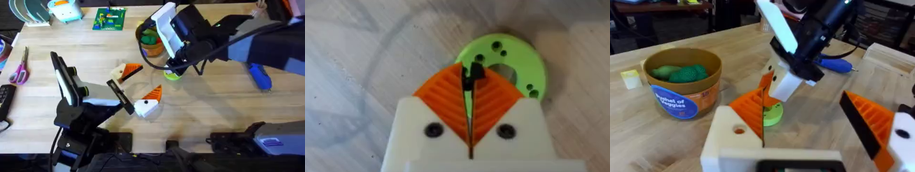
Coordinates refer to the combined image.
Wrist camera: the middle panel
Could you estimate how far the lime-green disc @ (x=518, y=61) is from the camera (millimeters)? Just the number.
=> 231
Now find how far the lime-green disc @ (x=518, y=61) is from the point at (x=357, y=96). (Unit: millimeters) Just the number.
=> 166
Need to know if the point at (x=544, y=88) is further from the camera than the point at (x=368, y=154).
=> no
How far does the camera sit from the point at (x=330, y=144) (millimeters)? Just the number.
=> 283
